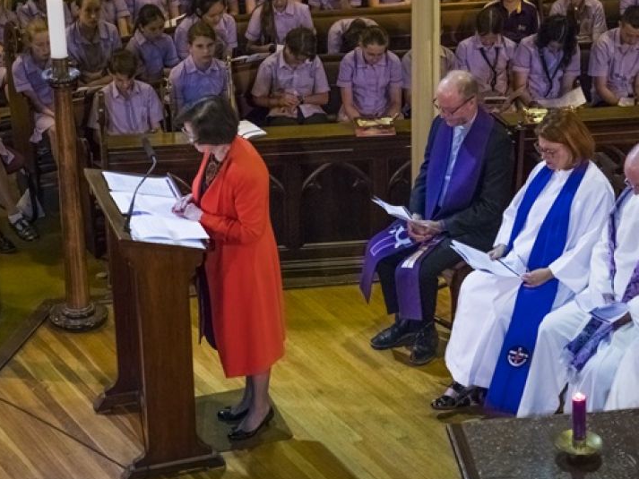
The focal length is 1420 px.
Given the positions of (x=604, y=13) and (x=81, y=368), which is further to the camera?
(x=604, y=13)

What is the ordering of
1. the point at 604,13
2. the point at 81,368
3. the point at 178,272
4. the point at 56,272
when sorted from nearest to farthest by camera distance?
the point at 178,272 → the point at 81,368 → the point at 56,272 → the point at 604,13

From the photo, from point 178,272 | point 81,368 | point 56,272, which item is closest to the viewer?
point 178,272

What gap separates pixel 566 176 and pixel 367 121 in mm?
1722

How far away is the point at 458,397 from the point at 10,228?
132 inches

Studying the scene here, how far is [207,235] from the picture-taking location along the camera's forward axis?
5291mm

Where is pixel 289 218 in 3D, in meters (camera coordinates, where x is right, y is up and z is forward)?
(-0.15, 0.11, 7.37)

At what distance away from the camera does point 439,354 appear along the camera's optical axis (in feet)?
21.4

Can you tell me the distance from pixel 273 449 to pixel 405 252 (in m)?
1.15

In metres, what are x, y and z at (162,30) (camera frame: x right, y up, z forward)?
(-0.97, 1.29, 8.80)

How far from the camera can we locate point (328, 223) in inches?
293

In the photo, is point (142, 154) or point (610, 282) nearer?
point (610, 282)

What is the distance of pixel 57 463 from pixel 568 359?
2.04m

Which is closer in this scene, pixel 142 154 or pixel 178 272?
pixel 178 272

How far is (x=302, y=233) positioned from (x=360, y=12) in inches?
97.7

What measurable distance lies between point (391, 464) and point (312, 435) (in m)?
0.39

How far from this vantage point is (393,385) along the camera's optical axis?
6.29m

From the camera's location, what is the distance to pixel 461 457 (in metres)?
4.33

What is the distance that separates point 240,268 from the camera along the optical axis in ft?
18.0

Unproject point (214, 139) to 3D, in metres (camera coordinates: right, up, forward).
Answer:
(-0.39, 0.37, 5.29)

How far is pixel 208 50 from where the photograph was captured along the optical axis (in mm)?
7872

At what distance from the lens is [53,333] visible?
669 centimetres

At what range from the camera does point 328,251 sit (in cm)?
747
